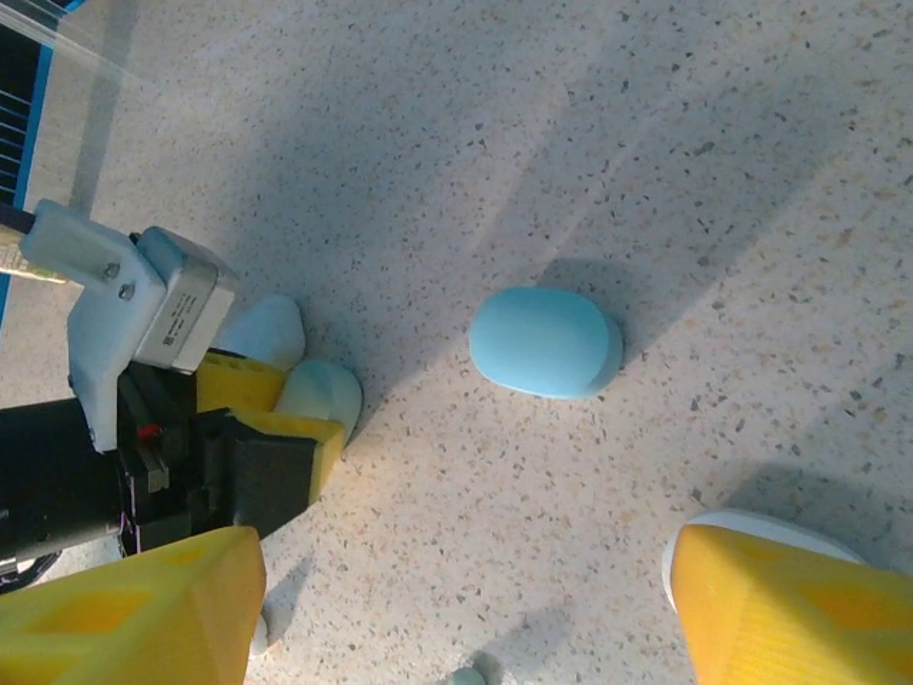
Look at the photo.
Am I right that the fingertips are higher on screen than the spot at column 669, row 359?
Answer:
no
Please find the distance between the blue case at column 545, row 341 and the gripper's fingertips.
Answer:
about 4.9 inches
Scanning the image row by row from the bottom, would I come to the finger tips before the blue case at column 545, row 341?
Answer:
yes
